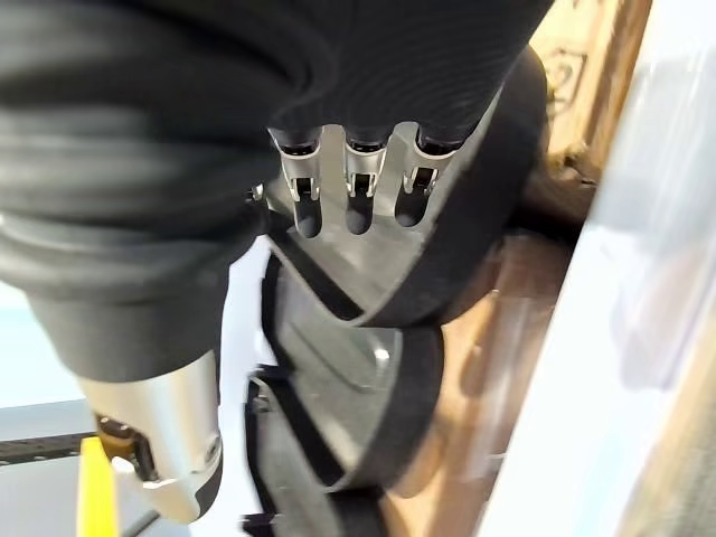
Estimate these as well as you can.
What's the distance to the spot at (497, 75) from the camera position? approx. 0.071 meters
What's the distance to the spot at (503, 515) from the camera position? approx. 0.175 meters
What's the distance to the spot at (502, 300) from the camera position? approx. 0.180 meters
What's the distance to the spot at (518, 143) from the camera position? approx. 0.152 meters
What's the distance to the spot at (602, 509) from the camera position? approx. 0.142 meters
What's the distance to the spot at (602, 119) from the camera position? approx. 0.142 meters
